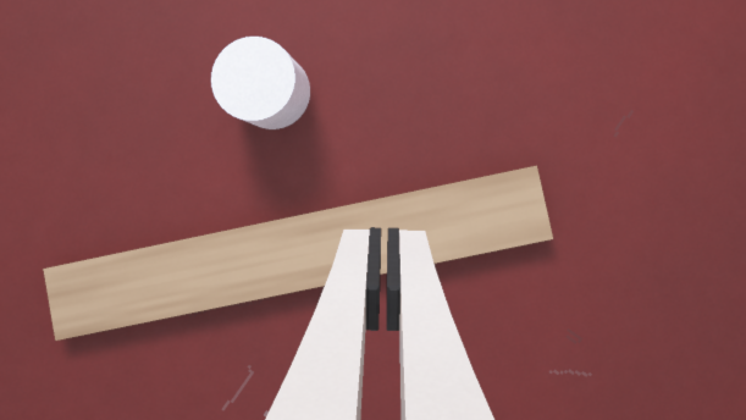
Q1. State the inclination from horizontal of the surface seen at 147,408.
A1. around 0°

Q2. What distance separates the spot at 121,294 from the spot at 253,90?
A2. around 0.066 metres

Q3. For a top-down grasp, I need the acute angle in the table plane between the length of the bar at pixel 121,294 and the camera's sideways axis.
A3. around 12°

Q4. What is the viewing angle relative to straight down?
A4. around 5°

